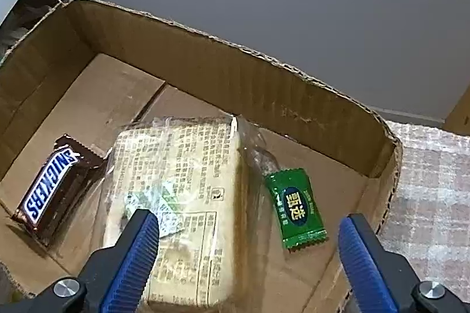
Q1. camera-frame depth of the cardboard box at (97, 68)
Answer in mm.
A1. 273 millimeters

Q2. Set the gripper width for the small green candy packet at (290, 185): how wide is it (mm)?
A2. 23 millimeters

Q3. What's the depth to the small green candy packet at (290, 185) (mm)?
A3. 205 millimeters

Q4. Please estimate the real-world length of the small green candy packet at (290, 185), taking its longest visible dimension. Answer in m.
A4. 0.046 meters

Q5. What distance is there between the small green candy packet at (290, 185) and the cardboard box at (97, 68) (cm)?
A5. 18.2 centimeters

